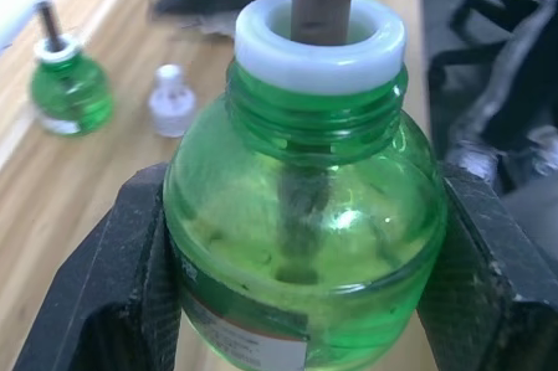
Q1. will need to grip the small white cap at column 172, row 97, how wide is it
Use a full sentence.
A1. The small white cap at column 172, row 97 has a width of 2.7 cm.

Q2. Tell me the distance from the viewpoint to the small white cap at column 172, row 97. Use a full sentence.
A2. The camera sees the small white cap at column 172, row 97 at a depth of 27.4 cm.

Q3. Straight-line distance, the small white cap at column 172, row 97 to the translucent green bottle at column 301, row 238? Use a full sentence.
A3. The distance from the small white cap at column 172, row 97 to the translucent green bottle at column 301, row 238 is 21.8 cm.

